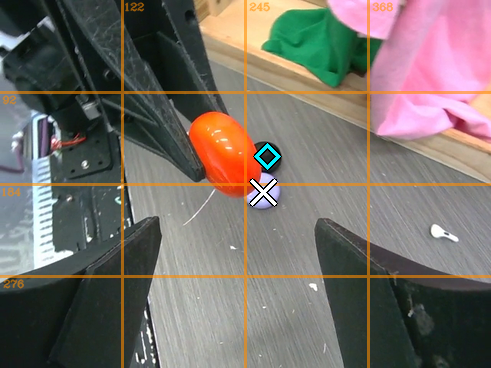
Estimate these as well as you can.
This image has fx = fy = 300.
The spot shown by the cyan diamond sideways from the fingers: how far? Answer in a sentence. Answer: With respect to the gripper tips, the lateral displacement of the spot shown by the cyan diamond is 3.7 cm to the right.
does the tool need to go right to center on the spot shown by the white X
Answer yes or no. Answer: Yes
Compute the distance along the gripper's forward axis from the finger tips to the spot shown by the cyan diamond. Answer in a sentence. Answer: Counting only the direction the gripper points, the spot shown by the cyan diamond is ahead of the jaw tips by 21.3 cm.
